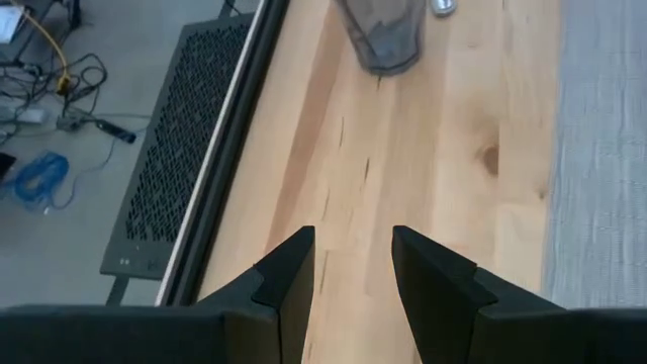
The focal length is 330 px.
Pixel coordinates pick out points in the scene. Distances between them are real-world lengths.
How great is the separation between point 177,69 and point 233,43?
14.8 centimetres

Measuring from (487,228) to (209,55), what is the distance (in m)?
0.705

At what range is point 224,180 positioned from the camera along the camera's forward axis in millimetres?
307

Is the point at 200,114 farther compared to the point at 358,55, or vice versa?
the point at 200,114

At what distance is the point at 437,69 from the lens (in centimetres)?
29.7

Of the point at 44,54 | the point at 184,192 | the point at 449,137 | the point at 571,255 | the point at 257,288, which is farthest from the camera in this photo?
the point at 44,54

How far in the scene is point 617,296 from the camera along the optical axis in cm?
20.1

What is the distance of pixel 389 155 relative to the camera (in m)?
0.279

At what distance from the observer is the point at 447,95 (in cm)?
28.4

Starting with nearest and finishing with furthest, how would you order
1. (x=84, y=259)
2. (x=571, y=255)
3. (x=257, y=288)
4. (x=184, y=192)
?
(x=257, y=288)
(x=571, y=255)
(x=184, y=192)
(x=84, y=259)

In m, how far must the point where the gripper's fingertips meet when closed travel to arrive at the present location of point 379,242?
0.151

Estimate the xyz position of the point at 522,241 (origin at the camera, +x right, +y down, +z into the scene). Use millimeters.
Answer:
(137, 39, 227)

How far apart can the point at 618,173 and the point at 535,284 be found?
0.323 ft

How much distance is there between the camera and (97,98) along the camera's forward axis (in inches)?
71.76

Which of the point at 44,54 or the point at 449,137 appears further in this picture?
the point at 44,54

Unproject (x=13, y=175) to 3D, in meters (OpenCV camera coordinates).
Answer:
(-1.720, -0.053, 1.782)

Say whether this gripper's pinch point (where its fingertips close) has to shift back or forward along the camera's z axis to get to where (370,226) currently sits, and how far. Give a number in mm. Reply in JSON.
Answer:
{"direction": "forward", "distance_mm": 152}

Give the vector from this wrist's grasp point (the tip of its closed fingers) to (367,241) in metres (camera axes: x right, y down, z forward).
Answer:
(0.023, 0.025, 0.149)

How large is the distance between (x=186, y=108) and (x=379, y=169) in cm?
56.0

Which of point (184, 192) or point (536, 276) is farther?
point (184, 192)

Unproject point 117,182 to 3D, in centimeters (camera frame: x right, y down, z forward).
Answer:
(-98.9, -1.3, 154.1)

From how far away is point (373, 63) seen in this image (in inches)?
11.72

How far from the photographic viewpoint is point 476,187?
0.817ft

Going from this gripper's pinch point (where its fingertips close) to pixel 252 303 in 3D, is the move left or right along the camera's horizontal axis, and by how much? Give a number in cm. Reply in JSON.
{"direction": "left", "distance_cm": 2.3}

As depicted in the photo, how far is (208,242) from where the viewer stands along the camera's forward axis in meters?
0.292

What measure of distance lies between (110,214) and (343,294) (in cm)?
158.6

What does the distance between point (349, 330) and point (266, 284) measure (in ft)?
0.642
